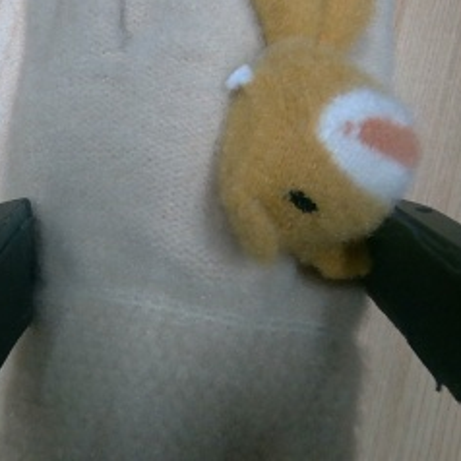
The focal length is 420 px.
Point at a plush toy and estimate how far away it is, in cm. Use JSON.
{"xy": [318, 155], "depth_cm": 6.9}
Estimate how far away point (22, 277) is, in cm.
8.9
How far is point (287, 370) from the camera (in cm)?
8.7
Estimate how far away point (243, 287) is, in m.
0.083
